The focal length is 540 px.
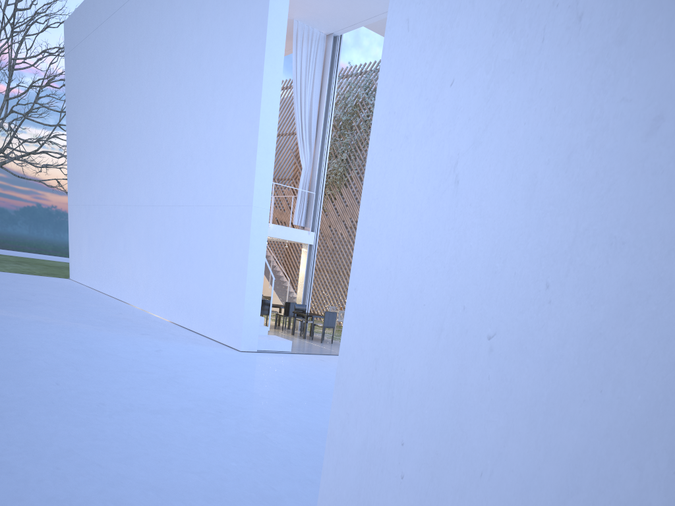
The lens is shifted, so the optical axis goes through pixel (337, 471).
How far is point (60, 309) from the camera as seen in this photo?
6.72 m

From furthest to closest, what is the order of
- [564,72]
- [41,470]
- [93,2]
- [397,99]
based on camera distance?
[93,2], [41,470], [397,99], [564,72]

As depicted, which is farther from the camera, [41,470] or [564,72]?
[41,470]

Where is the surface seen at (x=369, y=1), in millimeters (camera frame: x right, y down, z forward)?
(352, -5172, 5974)

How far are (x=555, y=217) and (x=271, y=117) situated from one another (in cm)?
522

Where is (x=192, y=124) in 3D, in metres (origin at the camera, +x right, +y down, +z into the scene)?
(-1.60, -3.85, 6.01)

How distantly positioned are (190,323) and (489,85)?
625 cm

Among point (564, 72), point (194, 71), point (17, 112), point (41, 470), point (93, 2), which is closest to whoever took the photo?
point (564, 72)

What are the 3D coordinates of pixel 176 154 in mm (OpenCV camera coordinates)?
(-1900, -3748, 6419)

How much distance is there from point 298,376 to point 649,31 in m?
4.29

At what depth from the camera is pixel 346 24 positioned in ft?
21.6

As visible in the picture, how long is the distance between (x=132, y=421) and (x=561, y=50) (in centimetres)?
266

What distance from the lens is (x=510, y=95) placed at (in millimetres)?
781

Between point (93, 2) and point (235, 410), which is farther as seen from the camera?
point (93, 2)

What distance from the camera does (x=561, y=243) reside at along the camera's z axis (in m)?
0.74

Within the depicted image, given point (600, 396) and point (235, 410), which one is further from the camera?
point (235, 410)

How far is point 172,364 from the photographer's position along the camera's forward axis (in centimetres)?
456

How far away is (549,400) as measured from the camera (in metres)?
0.78

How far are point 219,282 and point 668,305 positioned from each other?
5797 millimetres

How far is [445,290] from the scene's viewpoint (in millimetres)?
910

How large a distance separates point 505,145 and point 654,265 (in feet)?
0.99

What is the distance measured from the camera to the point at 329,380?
16.0ft

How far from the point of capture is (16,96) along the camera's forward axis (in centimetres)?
1344
